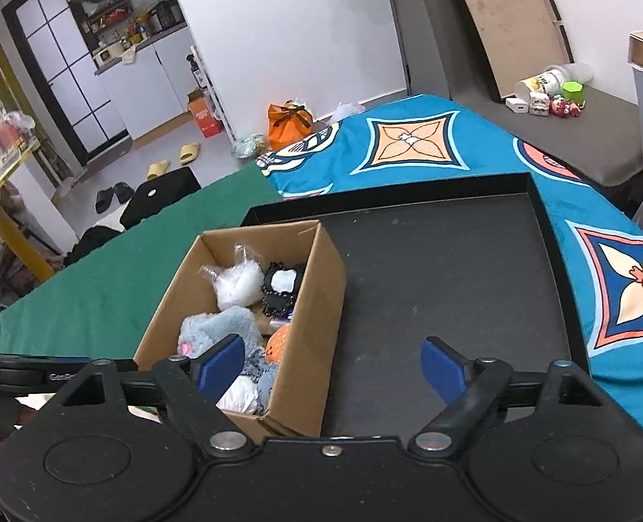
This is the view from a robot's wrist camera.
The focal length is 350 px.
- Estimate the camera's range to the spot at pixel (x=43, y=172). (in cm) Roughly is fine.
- 216 centimetres.
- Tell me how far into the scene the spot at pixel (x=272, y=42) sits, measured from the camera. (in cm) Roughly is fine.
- 126 centimetres.
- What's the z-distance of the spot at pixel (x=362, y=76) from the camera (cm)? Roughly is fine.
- 147 centimetres.
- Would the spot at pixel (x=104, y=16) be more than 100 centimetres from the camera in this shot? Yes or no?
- Yes.
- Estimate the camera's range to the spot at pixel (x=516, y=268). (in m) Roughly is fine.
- 0.33 metres.
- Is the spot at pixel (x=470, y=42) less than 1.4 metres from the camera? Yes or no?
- Yes.
